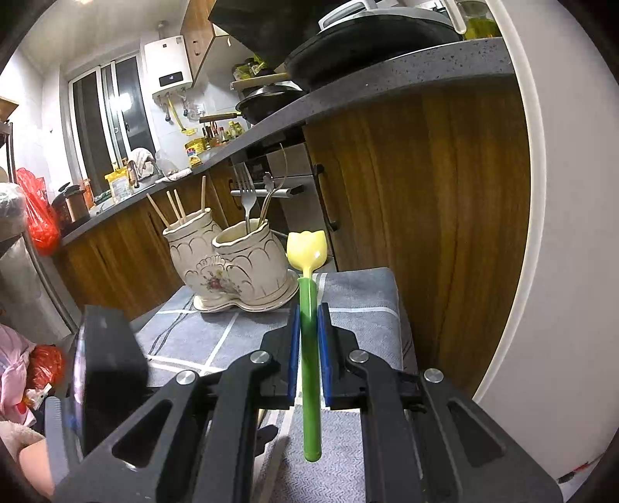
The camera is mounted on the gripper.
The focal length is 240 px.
The distance from the camera to the spot at [388, 335] is 9 inches.
Measured from the camera, the spot at [382, 298] is 11 inches away.
The camera is separated from the spot at [470, 324] by 12 inches.
The z-distance from the camera to the spot at [354, 441] is 6 inches.
Of the spot at [173, 163] and the spot at [134, 202], the camera is closer to the spot at [134, 202].
The distance from the spot at [126, 258] to the spot at [173, 163] is 34 inches.
A straight line from the spot at [354, 441] to the spot at [388, 335] would be 5 inches long.
